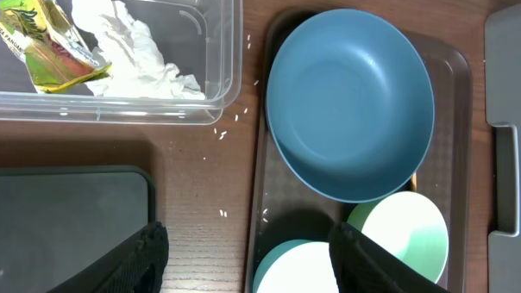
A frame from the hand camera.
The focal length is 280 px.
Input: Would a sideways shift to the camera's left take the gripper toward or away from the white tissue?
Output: toward
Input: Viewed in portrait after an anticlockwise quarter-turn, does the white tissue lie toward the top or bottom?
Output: bottom
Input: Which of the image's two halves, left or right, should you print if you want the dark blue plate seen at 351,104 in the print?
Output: right
